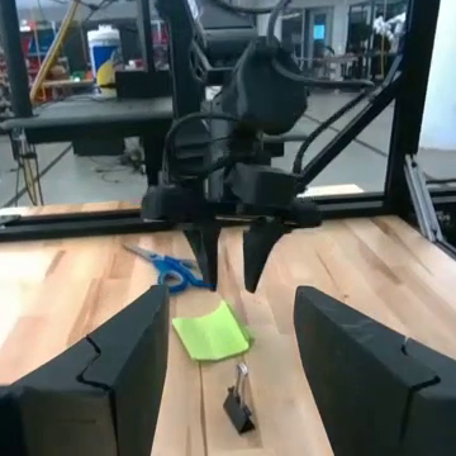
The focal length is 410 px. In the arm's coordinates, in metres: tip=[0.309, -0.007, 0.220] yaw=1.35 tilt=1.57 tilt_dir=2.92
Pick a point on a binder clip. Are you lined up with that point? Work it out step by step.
Binder clip: pixel (238, 408)
Where the gripper would land if lowered straight down: below the picture
Gap right in the picture: about 0.014 m
Gap up in the picture: about 0.178 m
Picture right, in the arm's axes = (cos(yaw), sin(yaw)) = (cos(1.35), sin(1.35)) = (0.219, 0.976)
Picture up, in the arm's axes = (-sin(yaw), cos(yaw)) = (-0.976, 0.219)
Move = gap right * picture right + gap up * picture up = 0.014 * (0.219, 0.976) + 0.178 * (-0.976, 0.219) = (-0.171, 0.053) m
Target = tip + move = (0.309, -0.007) + (-0.171, 0.053) = (0.138, 0.046) m
Distance to move = sqrt((-0.171)^2 + 0.053^2) = 0.179 m
Lined up (within 0.02 m)? 0.179 >= 0.02, so no
